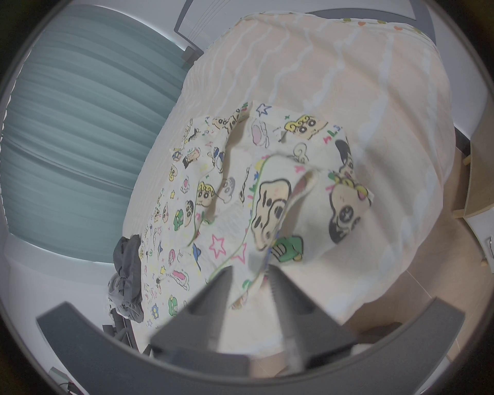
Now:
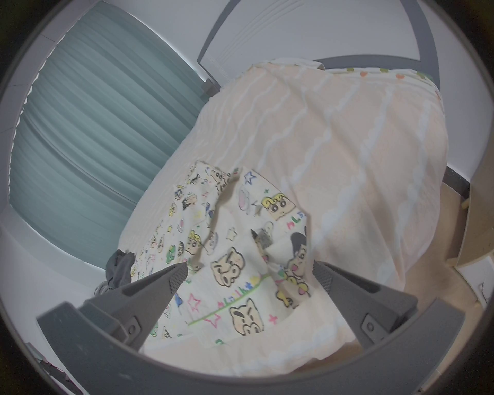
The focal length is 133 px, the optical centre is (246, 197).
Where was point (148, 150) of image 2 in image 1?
[135, 132]
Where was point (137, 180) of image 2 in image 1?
[130, 166]
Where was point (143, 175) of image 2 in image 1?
[135, 159]
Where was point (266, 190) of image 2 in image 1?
[287, 117]
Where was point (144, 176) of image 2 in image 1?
[136, 159]
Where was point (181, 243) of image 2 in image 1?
[189, 202]
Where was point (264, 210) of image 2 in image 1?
[290, 134]
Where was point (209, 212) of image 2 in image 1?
[219, 155]
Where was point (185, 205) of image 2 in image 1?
[187, 163]
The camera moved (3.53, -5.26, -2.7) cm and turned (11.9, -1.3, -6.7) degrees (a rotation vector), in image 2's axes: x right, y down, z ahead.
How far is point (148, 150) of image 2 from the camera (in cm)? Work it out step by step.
Same point in image 1: (135, 132)
Lens distortion: too large to triangulate
Depth ~ 125.8 cm
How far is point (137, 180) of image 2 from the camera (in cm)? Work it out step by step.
Same point in image 1: (130, 166)
Lens distortion: too large to triangulate
Depth ~ 132.3 cm
